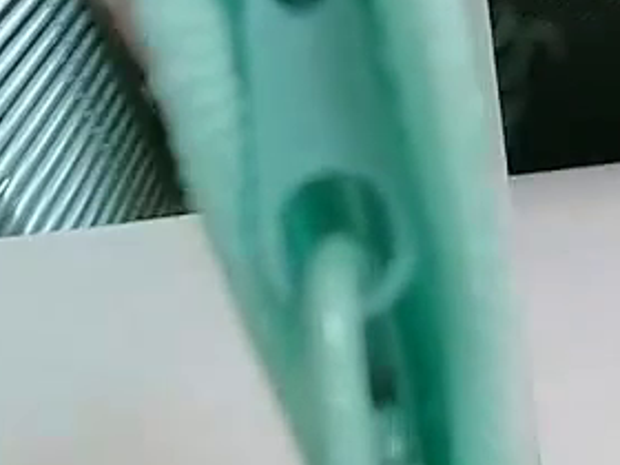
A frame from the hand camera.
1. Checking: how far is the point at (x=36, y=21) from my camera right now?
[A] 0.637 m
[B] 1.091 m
[B] 1.091 m
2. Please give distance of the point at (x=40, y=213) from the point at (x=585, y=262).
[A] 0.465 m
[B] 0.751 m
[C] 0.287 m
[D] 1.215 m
[B] 0.751 m
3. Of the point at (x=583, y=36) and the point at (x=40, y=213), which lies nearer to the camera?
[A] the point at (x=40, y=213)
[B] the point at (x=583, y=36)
[B] the point at (x=583, y=36)
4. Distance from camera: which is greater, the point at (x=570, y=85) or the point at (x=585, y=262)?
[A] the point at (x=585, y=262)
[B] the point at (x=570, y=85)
[B] the point at (x=570, y=85)
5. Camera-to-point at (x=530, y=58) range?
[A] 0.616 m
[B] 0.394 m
[A] 0.616 m
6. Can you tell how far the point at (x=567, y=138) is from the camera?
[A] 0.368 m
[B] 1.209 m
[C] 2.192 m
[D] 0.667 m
[D] 0.667 m
